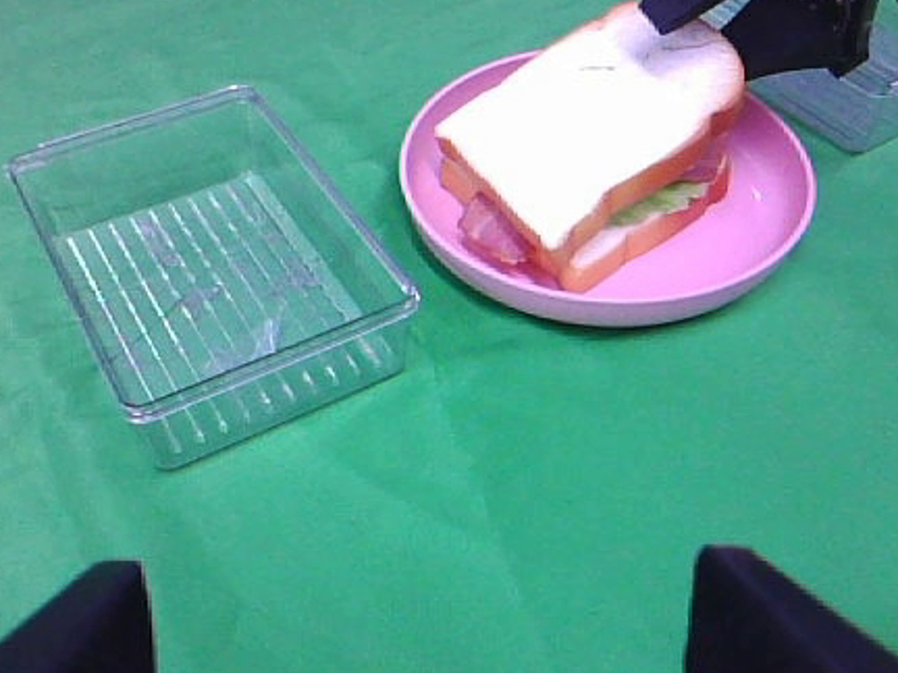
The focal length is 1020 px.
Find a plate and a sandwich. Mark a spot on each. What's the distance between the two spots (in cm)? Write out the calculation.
Plate: at (747, 233), depth: about 52.8 cm
Sandwich: at (591, 152), depth: about 49.2 cm
Difference in the image plane: about 9.3 cm
Depth difference = 52.8 - 49.2 = 3.6 cm
Total distance = sqrt(difference in the image plane^2 + depth difference^2) = sqrt(9.3^2 + 3.6^2) = 10.0 cm
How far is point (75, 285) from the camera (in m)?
0.474
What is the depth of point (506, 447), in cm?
44.7
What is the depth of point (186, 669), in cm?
38.1
